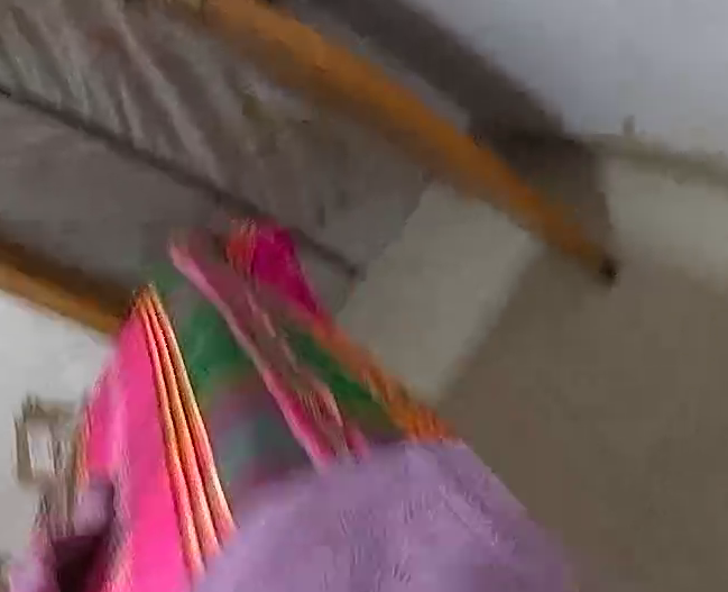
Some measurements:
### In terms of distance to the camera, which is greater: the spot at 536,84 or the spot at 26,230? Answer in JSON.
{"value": "spot at 26,230"}

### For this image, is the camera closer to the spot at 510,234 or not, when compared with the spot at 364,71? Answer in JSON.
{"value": false}

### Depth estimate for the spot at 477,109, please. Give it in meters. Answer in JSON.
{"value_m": 1.70}

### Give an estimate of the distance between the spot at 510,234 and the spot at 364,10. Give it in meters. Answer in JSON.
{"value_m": 0.60}

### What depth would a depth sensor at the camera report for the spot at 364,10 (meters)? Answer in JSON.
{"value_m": 1.42}

